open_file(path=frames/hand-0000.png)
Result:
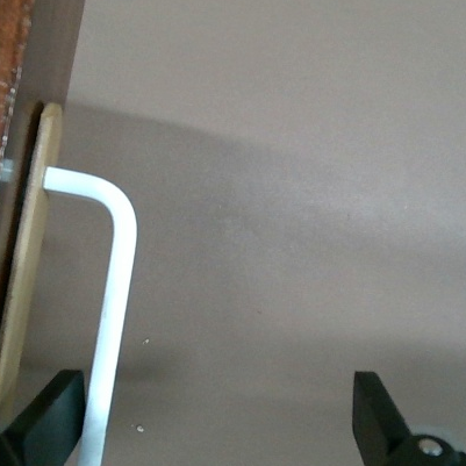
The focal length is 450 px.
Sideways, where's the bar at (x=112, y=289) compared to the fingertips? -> left: 3.0 centimeters
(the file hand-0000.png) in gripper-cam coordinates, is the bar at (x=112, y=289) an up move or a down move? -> up
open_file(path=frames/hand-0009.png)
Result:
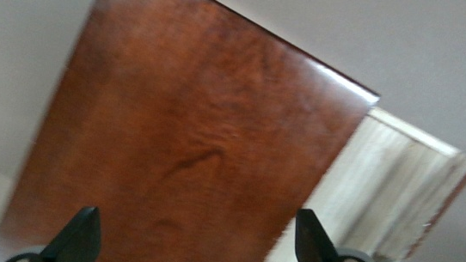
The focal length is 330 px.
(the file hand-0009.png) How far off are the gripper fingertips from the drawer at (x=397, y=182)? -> 33.1 centimeters
